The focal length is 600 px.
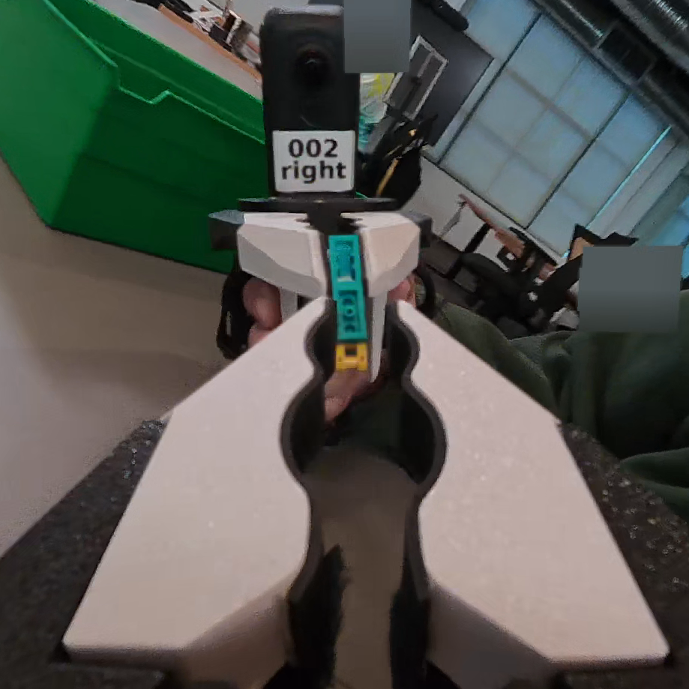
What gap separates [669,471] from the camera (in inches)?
12.33

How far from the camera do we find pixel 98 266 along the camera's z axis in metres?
0.358

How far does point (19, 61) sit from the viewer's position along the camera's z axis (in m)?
0.388

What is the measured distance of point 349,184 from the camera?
0.307 m

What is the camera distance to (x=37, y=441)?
0.718ft
